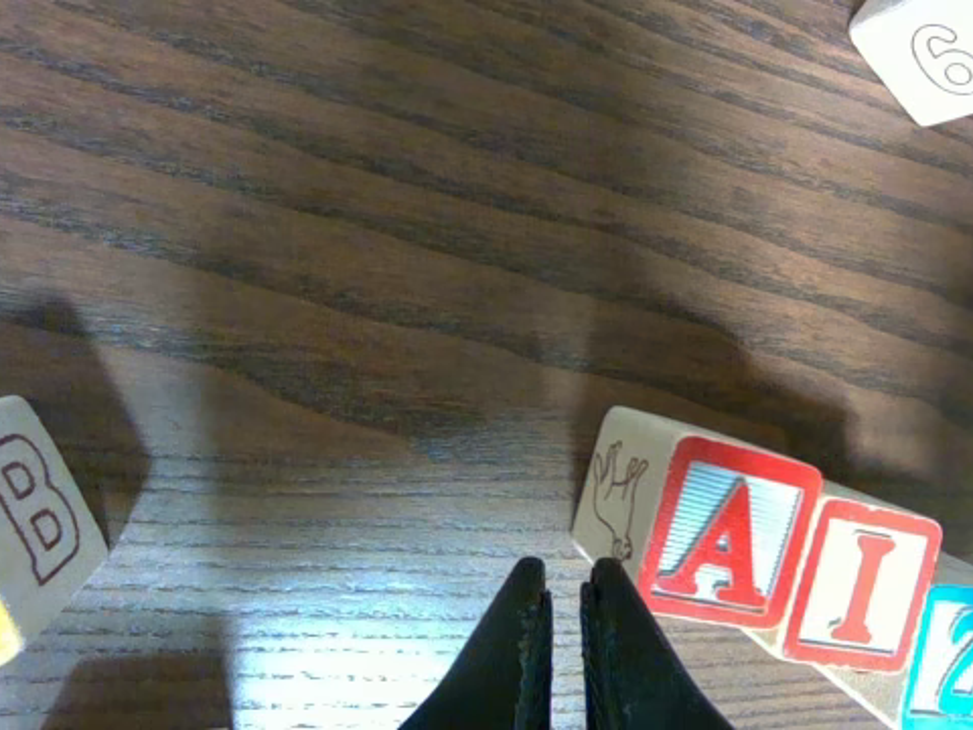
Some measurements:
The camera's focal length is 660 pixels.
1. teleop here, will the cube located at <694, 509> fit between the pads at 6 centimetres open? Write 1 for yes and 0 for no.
1
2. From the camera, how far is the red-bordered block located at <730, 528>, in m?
0.106 metres
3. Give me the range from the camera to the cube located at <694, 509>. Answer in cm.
10.4 centimetres
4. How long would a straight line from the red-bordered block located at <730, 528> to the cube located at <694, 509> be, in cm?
0.7 centimetres
